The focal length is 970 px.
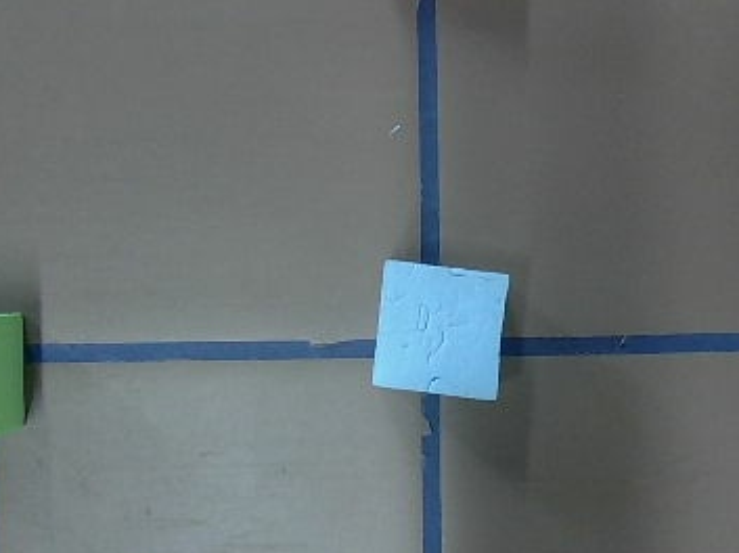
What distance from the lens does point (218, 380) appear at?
51.5 cm

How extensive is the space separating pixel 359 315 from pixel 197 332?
86 millimetres

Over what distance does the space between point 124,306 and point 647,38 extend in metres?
0.307

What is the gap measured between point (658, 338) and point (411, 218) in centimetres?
14.4

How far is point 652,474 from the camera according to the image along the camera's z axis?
1.656 feet

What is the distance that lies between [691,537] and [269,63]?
1.097 feet

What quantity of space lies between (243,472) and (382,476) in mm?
74

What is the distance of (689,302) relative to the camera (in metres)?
0.506

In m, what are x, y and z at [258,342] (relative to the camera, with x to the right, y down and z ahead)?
(-0.059, 0.035, 0.514)

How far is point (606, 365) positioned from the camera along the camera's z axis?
1.663 feet

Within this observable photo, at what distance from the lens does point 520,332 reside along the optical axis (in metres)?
0.509

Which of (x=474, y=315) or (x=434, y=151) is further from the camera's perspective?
(x=434, y=151)

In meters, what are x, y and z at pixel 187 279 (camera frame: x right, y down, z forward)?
(-0.096, 0.002, 0.516)

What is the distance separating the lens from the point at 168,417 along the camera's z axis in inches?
20.29

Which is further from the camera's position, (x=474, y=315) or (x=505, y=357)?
(x=505, y=357)

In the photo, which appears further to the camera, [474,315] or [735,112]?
[735,112]

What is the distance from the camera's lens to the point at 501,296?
17.70 inches

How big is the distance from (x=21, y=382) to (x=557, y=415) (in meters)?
0.282

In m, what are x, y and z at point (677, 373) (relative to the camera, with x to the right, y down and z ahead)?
(0.162, 0.051, 0.505)

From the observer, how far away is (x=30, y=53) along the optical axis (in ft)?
1.708

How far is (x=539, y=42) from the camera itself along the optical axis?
0.511 meters
